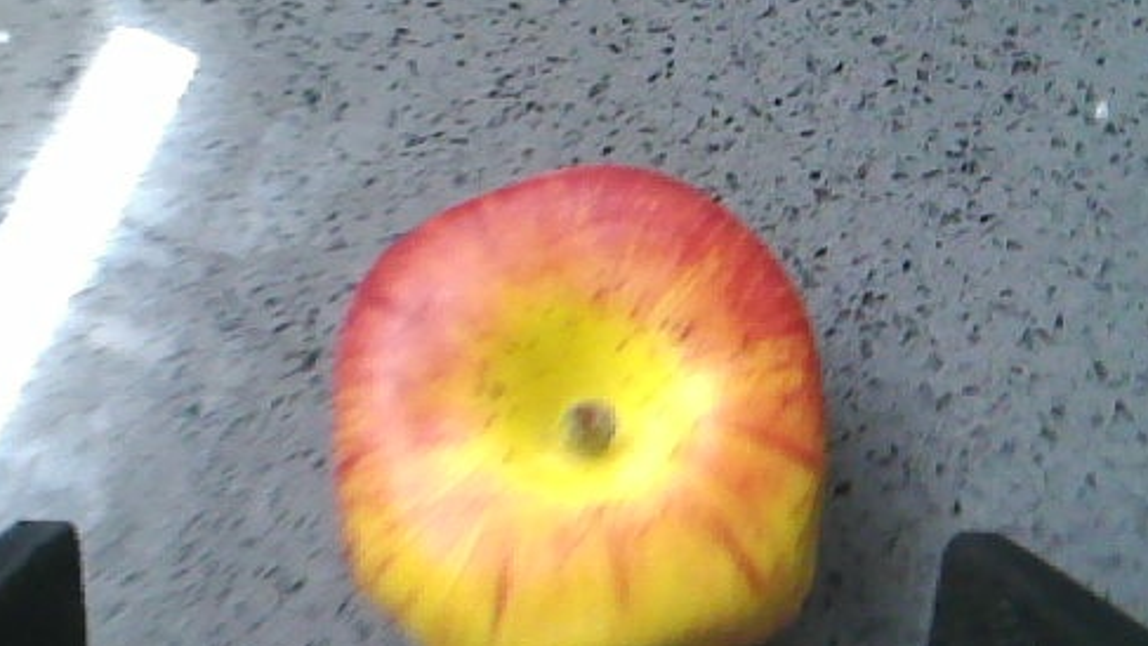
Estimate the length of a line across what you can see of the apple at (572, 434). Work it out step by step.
Actual size: about 6.3 cm
Endpoints: (338, 496), (819, 369)
Size in pixels = sqrt((819 - 338)^2 + (496 - 369)^2) = 497 px
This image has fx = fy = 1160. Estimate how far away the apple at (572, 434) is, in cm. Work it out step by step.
Distance = focal length * actual size / size in pixels = 1160 * 6.3 / 497 = 14.7 cm
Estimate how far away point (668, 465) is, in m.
0.142
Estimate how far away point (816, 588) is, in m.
0.202
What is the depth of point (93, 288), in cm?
21.4
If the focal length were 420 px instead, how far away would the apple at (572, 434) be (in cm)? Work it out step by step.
Distance = focal length * actual size / size in pixels = 420 * 6.3 / 497 = 5.3 cm
